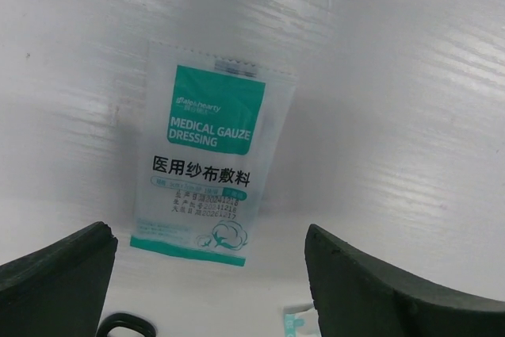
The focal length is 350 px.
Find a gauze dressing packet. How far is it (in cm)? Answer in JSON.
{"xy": [217, 98], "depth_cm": 14.1}
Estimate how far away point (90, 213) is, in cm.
16.6
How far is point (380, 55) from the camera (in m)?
0.134
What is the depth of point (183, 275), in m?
0.184
